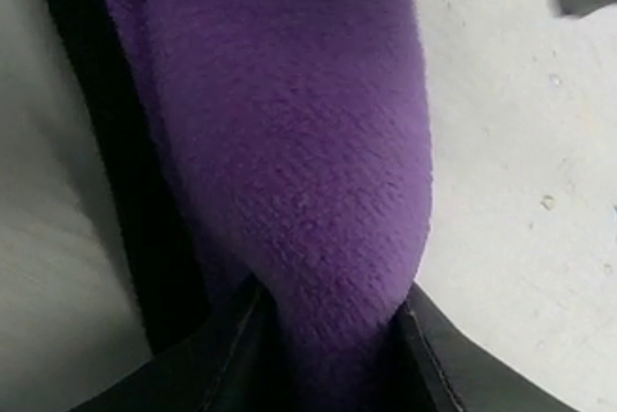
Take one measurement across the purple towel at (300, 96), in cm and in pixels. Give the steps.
True size ≈ 5.3 cm
Edges: (156, 146), (421, 56)
Apparent size = √((421 - 156)² + (146 - 56)²) = 280 px
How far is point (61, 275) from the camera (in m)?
0.140
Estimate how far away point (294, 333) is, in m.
0.124
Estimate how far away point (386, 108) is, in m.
0.126
